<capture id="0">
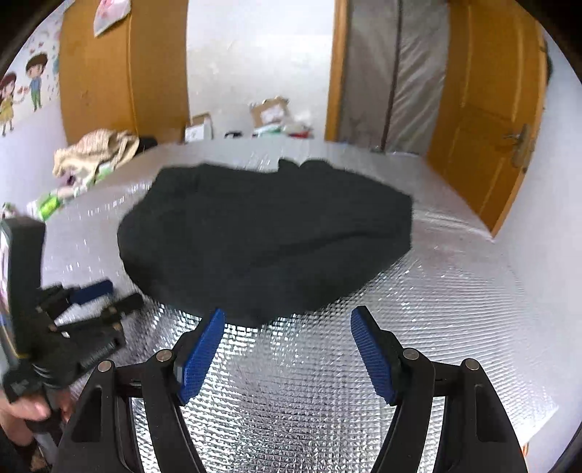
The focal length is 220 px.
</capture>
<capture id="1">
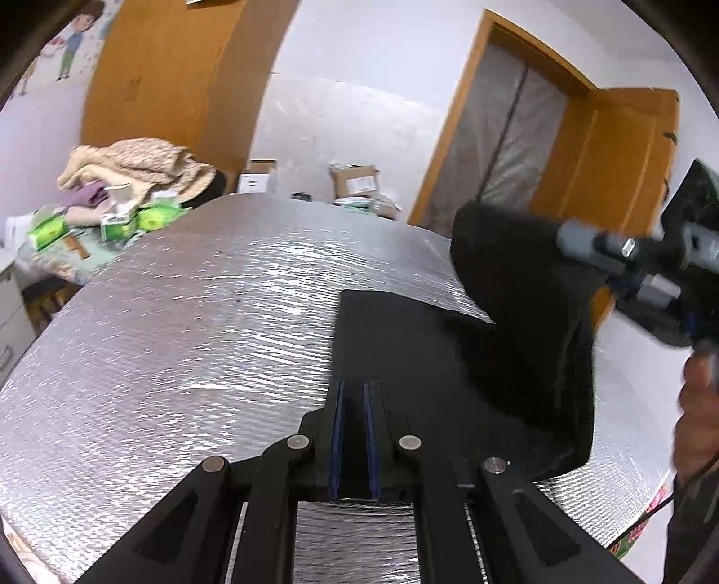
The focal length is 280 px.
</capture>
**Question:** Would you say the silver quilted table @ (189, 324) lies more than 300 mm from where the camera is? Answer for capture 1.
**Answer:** No

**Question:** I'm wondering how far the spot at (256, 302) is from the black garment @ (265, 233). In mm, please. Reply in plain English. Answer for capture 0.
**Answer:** Between the black garment @ (265, 233) and the spot at (256, 302), the distance is 81 mm.

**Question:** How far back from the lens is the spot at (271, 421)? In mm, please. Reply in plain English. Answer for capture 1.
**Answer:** The spot at (271, 421) has a depth from the camera of 167 mm.

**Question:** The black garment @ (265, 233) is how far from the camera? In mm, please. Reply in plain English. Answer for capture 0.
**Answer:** The black garment @ (265, 233) appears at a camera distance of 241 mm.

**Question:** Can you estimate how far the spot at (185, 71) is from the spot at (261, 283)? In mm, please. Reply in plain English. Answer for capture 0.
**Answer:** The estimated distance from the spot at (185, 71) to the spot at (261, 283) is 1737 mm.

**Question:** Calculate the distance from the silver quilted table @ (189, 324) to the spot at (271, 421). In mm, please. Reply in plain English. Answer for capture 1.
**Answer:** The spot at (271, 421) lies at a distance from the silver quilted table @ (189, 324) of about 117 mm.

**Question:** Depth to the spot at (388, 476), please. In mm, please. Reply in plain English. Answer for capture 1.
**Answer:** The distance between the lens and the spot at (388, 476) is 65 mm.

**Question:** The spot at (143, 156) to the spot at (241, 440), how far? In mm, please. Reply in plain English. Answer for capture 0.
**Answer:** The spot at (143, 156) and the spot at (241, 440) are 713 mm apart.

